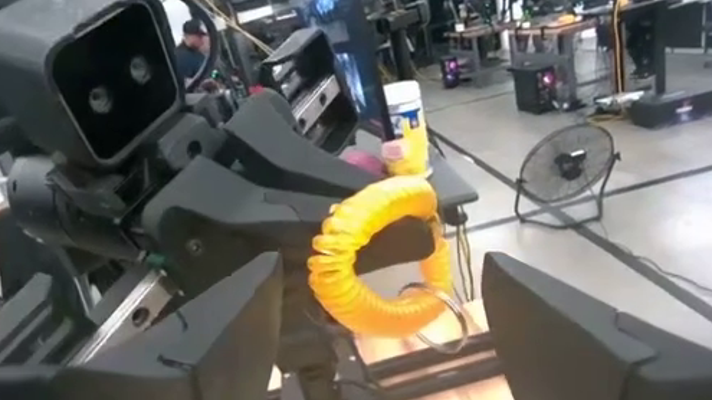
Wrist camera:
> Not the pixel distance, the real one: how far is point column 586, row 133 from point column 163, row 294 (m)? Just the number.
2.99
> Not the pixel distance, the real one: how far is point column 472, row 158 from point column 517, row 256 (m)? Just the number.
1.80
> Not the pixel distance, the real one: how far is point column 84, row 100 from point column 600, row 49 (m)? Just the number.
5.66
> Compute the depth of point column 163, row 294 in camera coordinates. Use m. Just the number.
0.15
